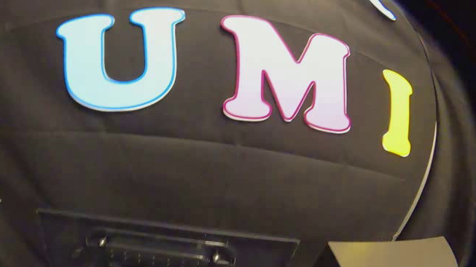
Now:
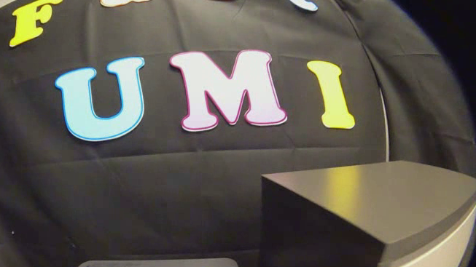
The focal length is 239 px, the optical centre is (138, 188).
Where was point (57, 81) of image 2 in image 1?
[60, 29]
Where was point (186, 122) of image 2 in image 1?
[229, 105]
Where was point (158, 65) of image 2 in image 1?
[204, 25]
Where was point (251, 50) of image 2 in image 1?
[328, 36]
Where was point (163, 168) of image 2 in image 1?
[187, 159]
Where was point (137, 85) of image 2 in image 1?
[170, 45]
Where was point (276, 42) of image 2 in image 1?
[355, 36]
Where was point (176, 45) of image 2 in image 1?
[231, 5]
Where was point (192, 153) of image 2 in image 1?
[227, 145]
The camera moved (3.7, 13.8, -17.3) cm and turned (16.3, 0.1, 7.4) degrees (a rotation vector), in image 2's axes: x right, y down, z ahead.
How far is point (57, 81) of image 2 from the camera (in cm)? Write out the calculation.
In image 1: (60, 29)
Lens distortion: too large to triangulate
Estimated depth ≈ 75.5 cm
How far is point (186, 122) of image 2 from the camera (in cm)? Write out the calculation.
In image 1: (229, 105)
Lens distortion: too large to triangulate
Estimated depth ≈ 70.0 cm
